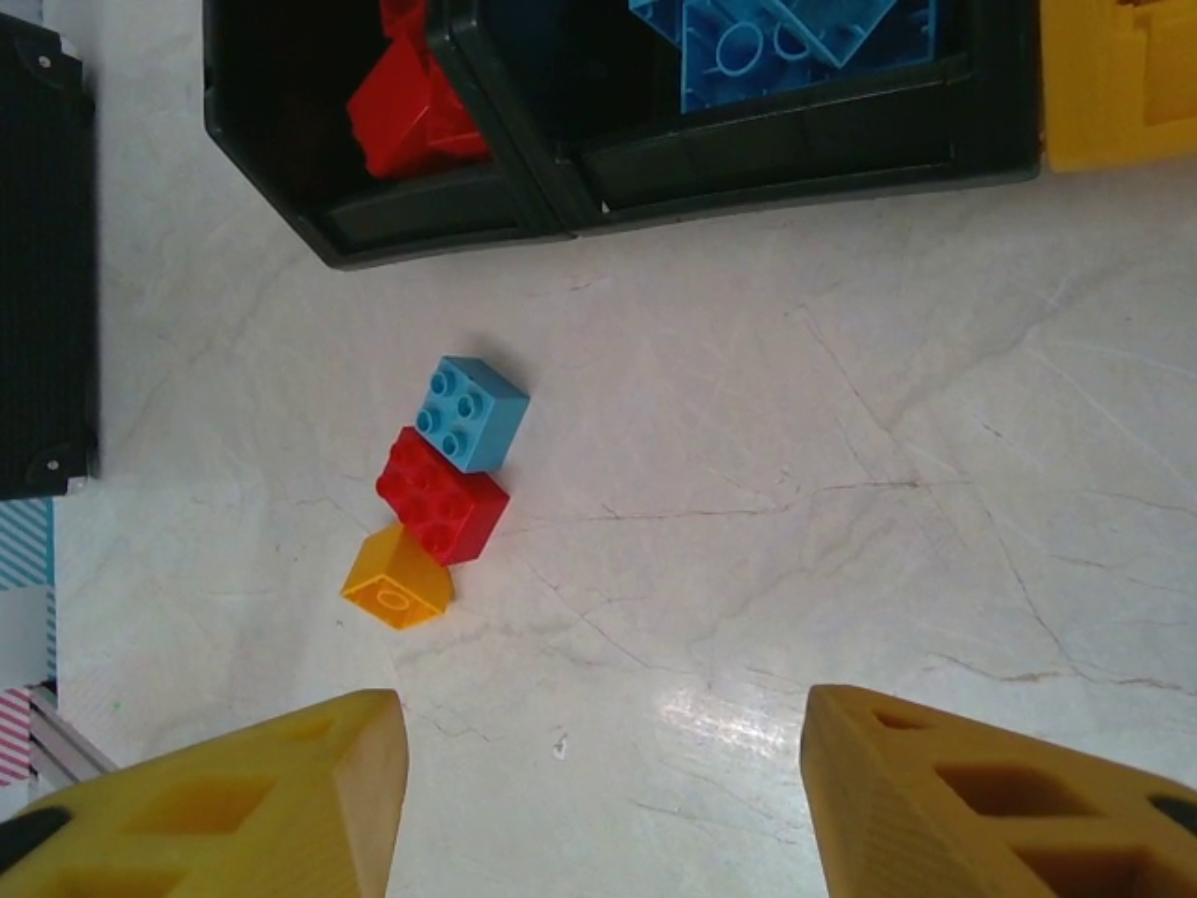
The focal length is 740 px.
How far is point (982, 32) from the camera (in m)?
0.131
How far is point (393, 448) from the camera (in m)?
0.285
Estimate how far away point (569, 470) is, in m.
0.263
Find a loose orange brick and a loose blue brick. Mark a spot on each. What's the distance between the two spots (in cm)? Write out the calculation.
Loose orange brick: at (395, 577), depth ~ 28.3 cm
Loose blue brick: at (472, 412), depth ~ 25.8 cm
Gap in the image plane ~ 7.1 cm
Depth gap = 28.3 - 25.8 = 2.5 cm
Distance = sqrt(gap in the image plane**2 + depth gap**2) = sqrt(7.1**2 + 2.5**2) = 7.5 cm
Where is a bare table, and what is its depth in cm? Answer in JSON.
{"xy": [842, 468], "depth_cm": 20.4}
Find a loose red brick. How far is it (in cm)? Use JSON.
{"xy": [442, 492], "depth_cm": 27.4}
